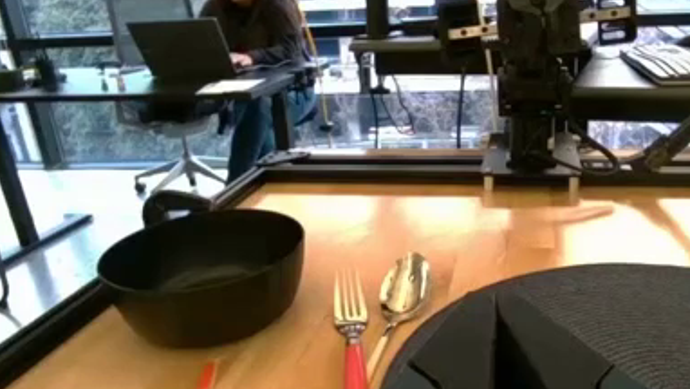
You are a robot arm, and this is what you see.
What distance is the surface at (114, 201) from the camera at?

The camera is 3555 mm from the surface at (114, 201).

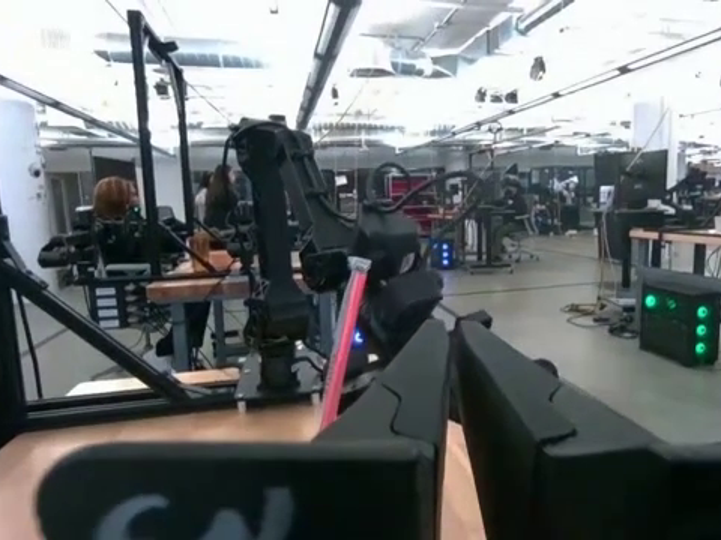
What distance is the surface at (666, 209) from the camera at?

The camera is 3276 mm from the surface at (666, 209).

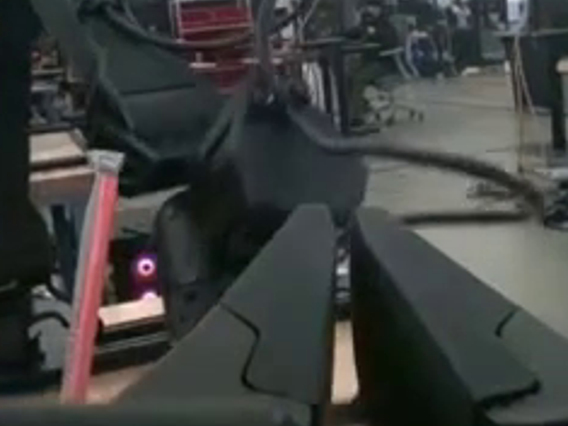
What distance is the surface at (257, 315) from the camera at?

The camera is 73 mm from the surface at (257, 315).

